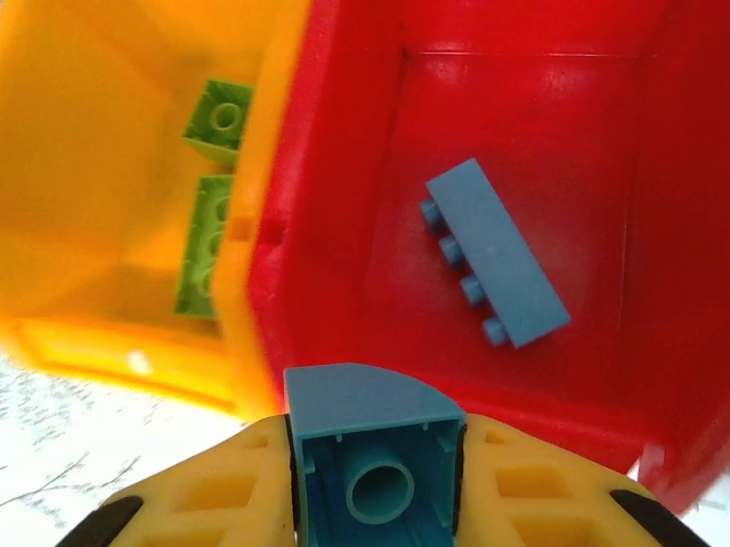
What's the 3D distance point (349,433) to point (25,515) (millimeters)? Format: JSON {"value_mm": 206}
Which is nearer to the camera, would you say: point (25,515) or point (349,433)? Format: JSON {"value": "point (349,433)"}
Could you estimate how far point (171,384) is from the camera (millimeters)? Format: JSON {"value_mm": 159}
Is point (353,210) more in the foreground than point (186,421)? Format: JSON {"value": true}
